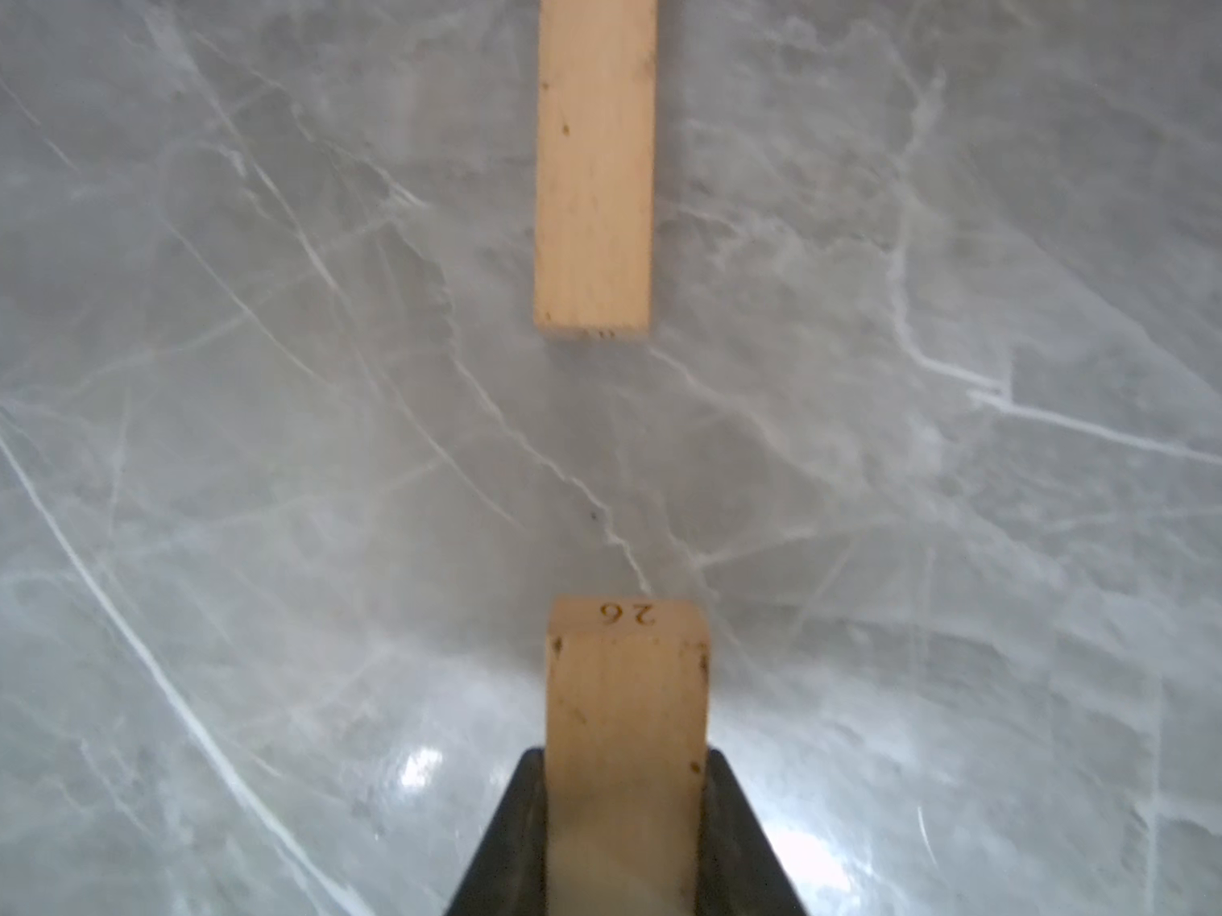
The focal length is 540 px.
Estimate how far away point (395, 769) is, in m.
0.135
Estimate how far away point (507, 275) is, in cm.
12.9
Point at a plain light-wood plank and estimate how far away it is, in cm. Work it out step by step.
Location: (598, 35)
Edge pixels: (536, 167), (652, 169)
Size in pixels = sqrt((652 - 536)**2 + (169 - 167)**2) = 116 px
True size ~ 2.4 cm
Depth = focal length * true size / size in pixels = 540 * 2.4 / 116 = 11.2 cm
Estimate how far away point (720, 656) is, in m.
0.128
